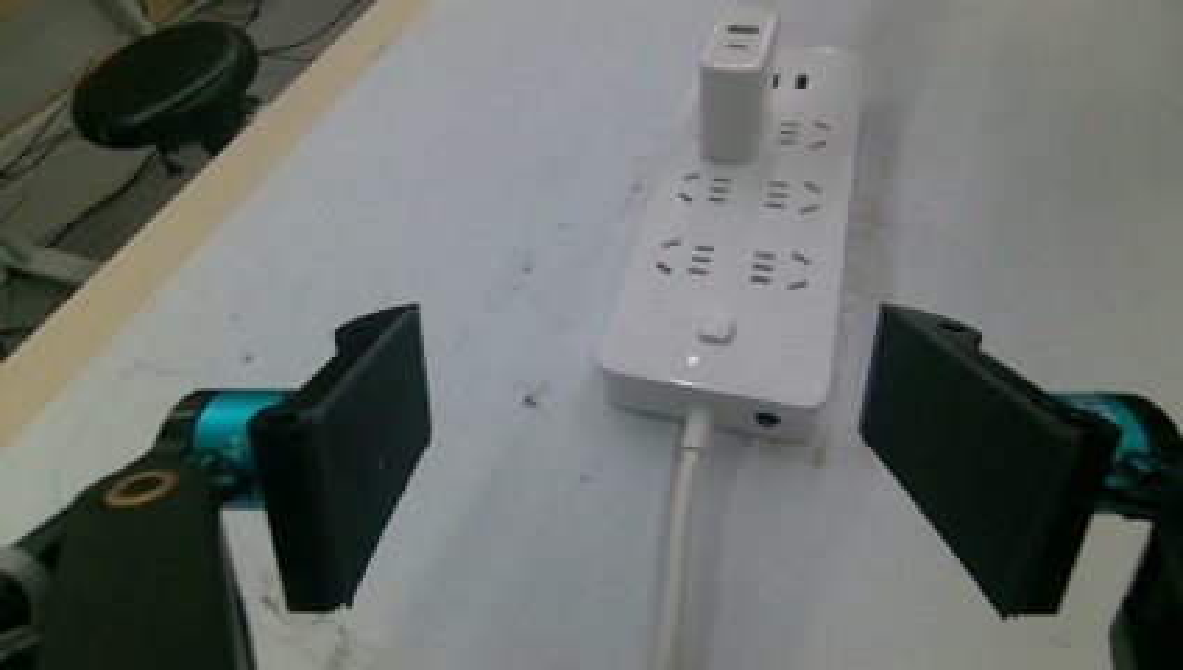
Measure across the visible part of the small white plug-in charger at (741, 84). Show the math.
True size ≈ 3.0 cm
Endpoints: (702, 81), (771, 88)
Size in pixels = √((771 − 702)² + (88 − 81)²) = 69 px
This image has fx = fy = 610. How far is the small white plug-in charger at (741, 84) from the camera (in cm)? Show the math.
Depth = focal length × true size / size in pixels = 610 × 3.0 / 69 = 26.5 cm
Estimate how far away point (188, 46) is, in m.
1.13
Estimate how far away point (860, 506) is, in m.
0.21
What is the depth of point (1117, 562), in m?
0.19
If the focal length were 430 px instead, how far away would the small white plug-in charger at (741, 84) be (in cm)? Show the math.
Depth = focal length × true size / size in pixels = 430 × 3.0 / 69 = 18.7 cm
